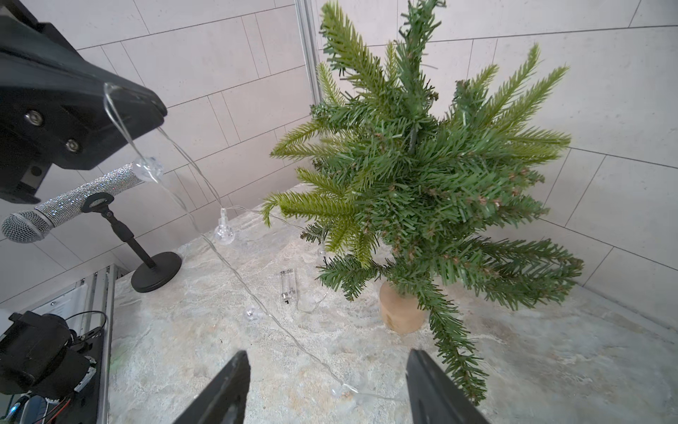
- the spot at pixel (481, 340) further than 21cm from cam
- Yes.
- How much further away from here is the spot at pixel (608, 365) than the spot at pixel (331, 98)? Reply in plain English.
- About 6.4cm further away.
- camera to the spot at pixel (150, 327) longer than camera to the spot at pixel (478, 205)?
- Yes.
- Which is nearer to the camera, would you say: the spot at pixel (141, 185) or the spot at pixel (262, 308)? Reply in plain English.
- The spot at pixel (262, 308) is nearer the lens.
- what is distance between the spot at pixel (478, 205) and the spot at pixel (481, 340)
Reply in plain English.
- The distance is about 28.8cm.
- Length of the straight line joining the spot at pixel (262, 308) and the spot at pixel (141, 185)? Reply in plain English.
- That's roughly 46.3cm.
- how far between the spot at pixel (331, 98) and the spot at pixel (608, 365)
Reply in plain English.
- Estimated: 48.1cm.
